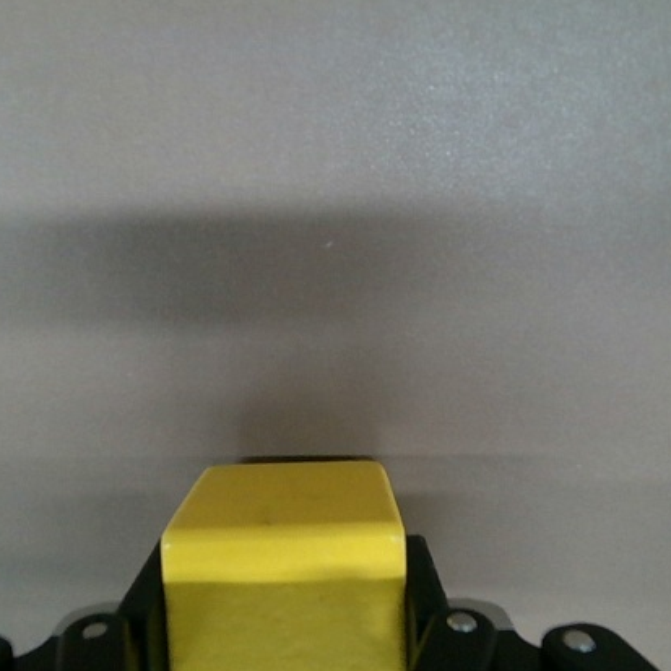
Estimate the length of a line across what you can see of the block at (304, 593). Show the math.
True size ≈ 4.9 cm
Opposite edges: (166, 593), (403, 593)
Size in pixels = 403 - 166 = 237 px
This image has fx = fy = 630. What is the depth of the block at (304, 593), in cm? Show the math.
Depth = focal length · true size / size in pixels = 630 · 4.9 / 237 = 13.0 cm
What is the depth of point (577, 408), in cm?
16.6
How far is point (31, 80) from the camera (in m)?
0.16
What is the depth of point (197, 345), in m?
0.17
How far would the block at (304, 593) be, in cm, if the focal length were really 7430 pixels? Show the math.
Depth = focal length · true size / size in pixels = 7430 · 4.9 / 237 = 153.6 cm
